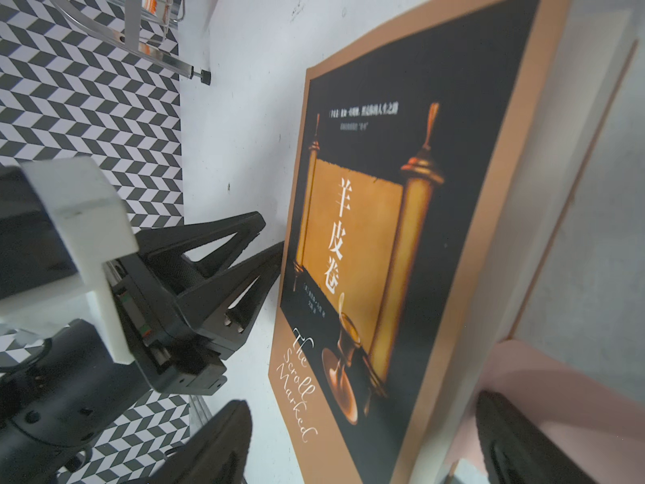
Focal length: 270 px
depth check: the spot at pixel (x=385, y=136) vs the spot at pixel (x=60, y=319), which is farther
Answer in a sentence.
Of the spot at pixel (x=385, y=136) and the spot at pixel (x=60, y=319), the one farther from the camera is the spot at pixel (x=60, y=319).
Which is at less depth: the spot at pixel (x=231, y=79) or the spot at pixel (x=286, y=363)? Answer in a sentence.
Of the two, the spot at pixel (x=231, y=79) and the spot at pixel (x=286, y=363), the one nearest the camera is the spot at pixel (x=286, y=363).
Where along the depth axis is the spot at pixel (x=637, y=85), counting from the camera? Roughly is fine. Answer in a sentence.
Seen from the camera, the spot at pixel (x=637, y=85) lies at a depth of 0.06m.
